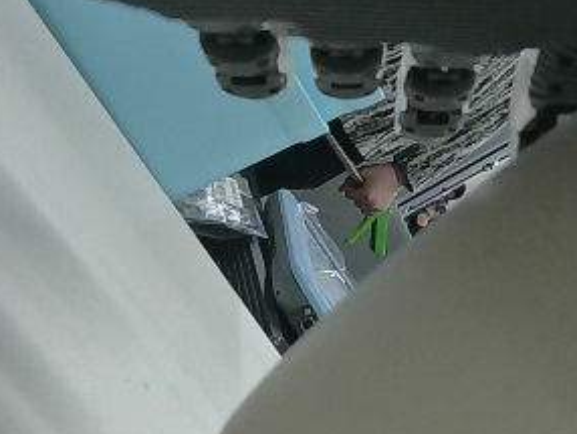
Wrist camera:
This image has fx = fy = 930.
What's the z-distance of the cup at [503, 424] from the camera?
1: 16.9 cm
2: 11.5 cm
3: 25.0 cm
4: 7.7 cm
2
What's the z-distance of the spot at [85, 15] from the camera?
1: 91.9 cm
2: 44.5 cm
2
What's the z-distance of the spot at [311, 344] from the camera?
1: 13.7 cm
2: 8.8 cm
1
